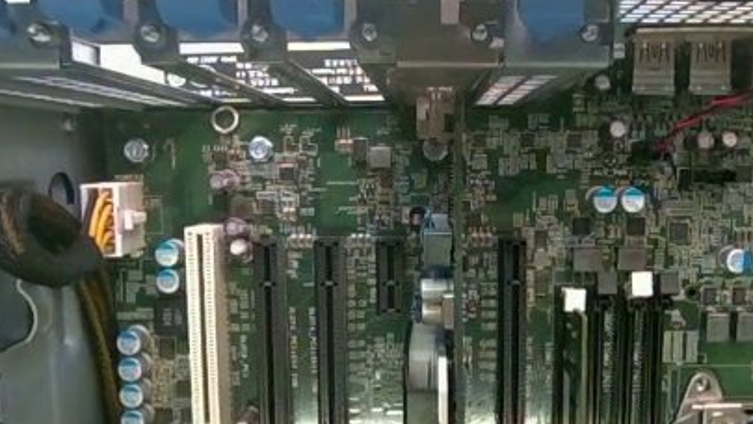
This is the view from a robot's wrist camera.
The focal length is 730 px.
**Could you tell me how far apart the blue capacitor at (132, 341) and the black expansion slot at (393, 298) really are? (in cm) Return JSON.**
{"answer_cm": 8.8}

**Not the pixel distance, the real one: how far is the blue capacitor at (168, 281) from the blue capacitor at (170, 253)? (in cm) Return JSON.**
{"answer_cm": 0.9}

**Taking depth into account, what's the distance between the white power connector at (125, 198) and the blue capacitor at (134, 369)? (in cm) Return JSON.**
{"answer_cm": 5.8}

